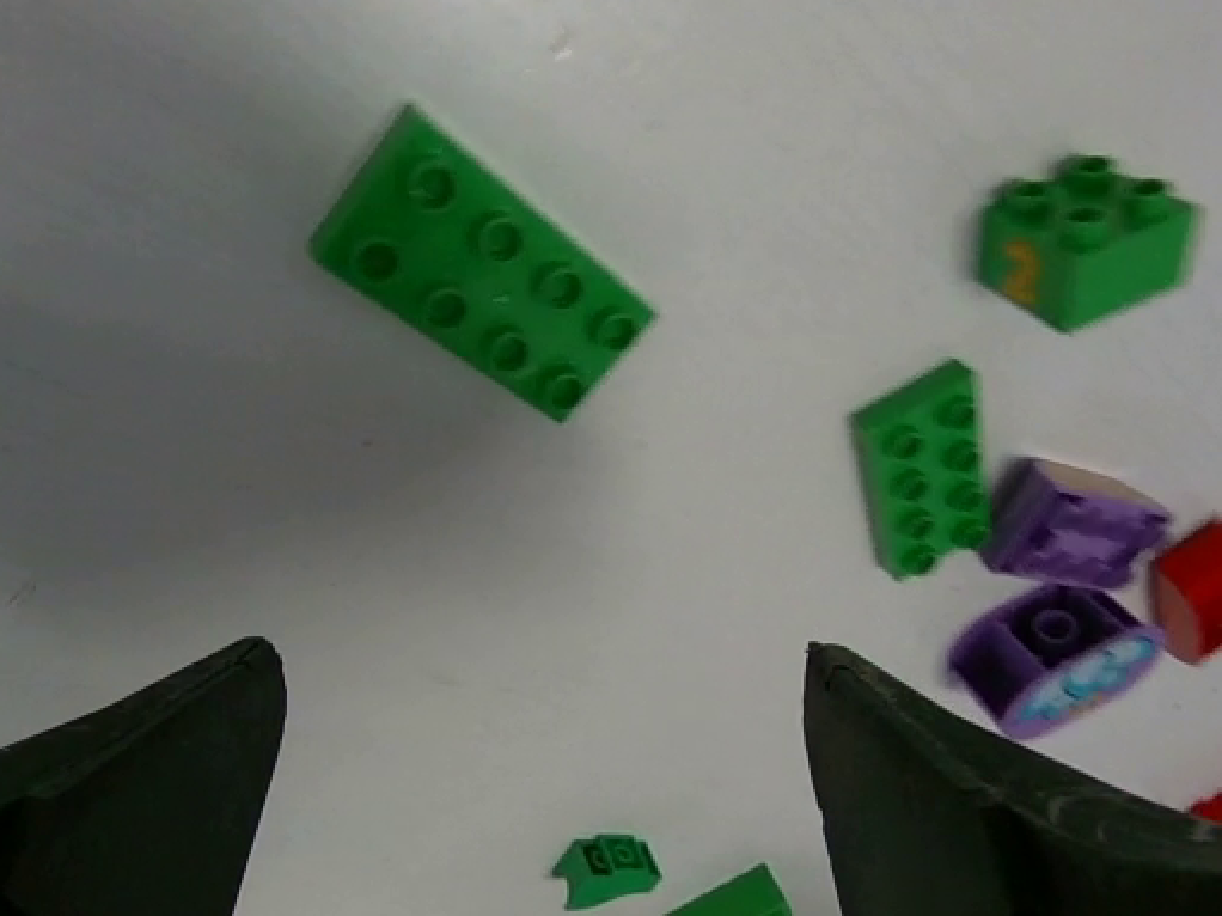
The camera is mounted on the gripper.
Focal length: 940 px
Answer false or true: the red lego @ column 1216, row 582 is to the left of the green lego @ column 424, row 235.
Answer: False
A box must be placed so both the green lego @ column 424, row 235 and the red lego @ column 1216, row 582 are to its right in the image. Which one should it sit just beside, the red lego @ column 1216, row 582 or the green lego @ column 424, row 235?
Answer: The green lego
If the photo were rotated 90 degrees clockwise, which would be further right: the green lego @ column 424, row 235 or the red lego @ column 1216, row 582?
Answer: The green lego
